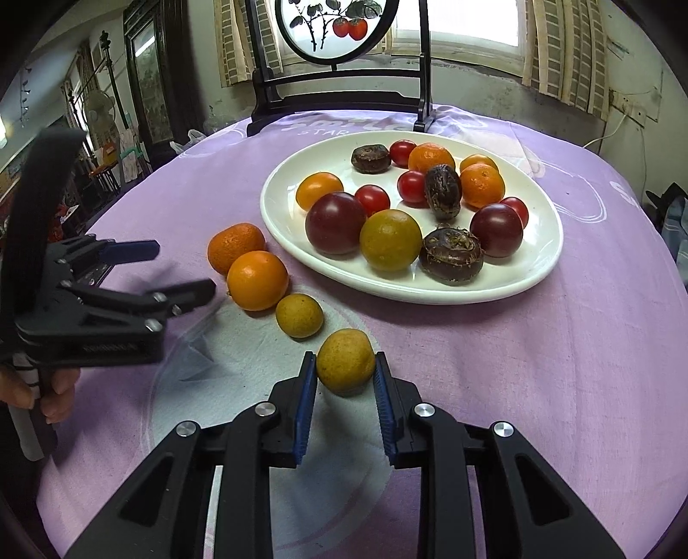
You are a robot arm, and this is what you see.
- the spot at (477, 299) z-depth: 11.9 centimetres
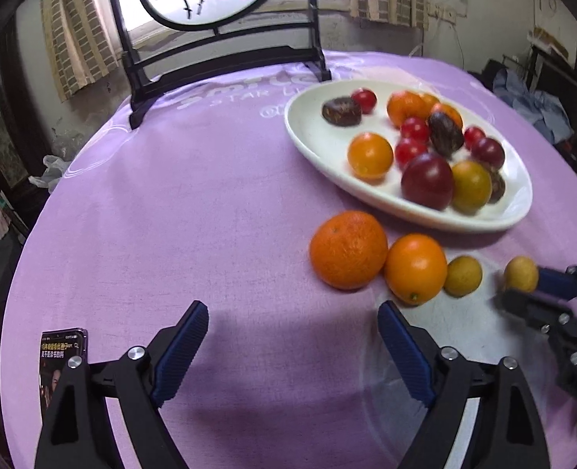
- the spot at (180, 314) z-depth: 13.3 centimetres
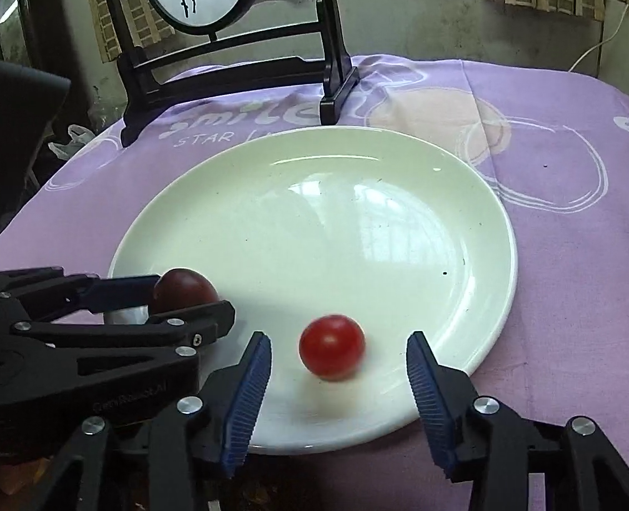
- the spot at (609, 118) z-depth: 27.1 centimetres
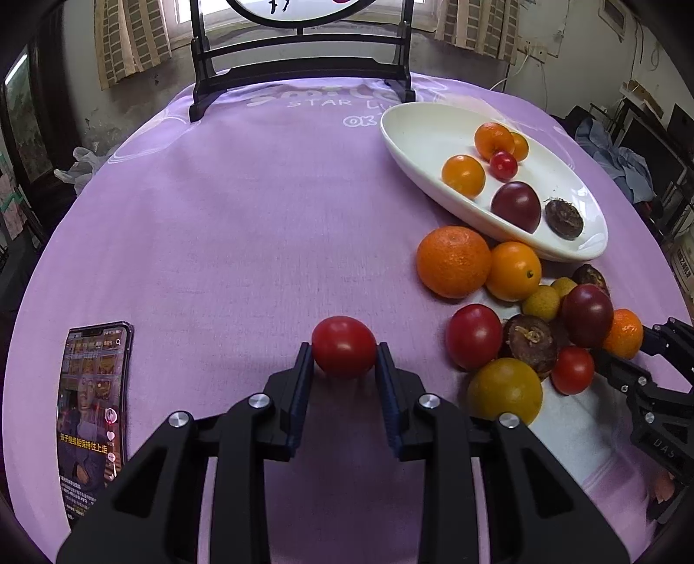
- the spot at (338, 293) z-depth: 15.0 centimetres
